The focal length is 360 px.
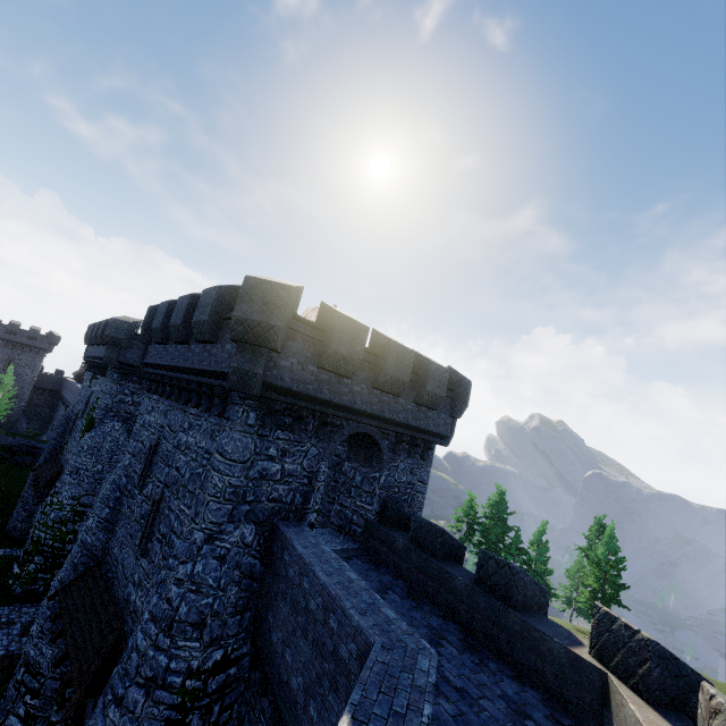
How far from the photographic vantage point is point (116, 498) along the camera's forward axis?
14945 millimetres

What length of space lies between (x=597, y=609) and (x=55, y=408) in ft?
267

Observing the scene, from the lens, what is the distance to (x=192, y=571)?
9.26 metres

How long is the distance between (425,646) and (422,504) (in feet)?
33.6

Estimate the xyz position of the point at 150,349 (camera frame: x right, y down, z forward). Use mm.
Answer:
(-9851, -604, 16812)

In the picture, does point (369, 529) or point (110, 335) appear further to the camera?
point (110, 335)

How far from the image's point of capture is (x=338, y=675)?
638 centimetres

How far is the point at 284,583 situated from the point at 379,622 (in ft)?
12.3

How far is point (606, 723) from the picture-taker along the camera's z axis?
20.9 ft

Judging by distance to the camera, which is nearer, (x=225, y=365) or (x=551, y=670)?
(x=551, y=670)

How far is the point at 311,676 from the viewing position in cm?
707

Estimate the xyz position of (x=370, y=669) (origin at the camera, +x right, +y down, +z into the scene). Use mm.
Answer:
(104, 4326, 5117)

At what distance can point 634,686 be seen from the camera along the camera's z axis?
6184mm

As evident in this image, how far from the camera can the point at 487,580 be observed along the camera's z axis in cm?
929

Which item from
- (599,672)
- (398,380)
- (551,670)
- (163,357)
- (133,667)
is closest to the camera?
(599,672)

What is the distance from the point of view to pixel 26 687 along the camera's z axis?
1323 centimetres

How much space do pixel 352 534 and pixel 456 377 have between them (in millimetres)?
8099

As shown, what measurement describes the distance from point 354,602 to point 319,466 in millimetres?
5331

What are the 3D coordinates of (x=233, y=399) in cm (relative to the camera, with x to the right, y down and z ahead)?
(-378, 107, 1058)

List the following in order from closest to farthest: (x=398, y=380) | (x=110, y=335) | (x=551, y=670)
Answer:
(x=551, y=670)
(x=398, y=380)
(x=110, y=335)

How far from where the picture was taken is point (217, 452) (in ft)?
33.8

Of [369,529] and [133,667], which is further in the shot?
[369,529]

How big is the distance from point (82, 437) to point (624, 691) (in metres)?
29.5
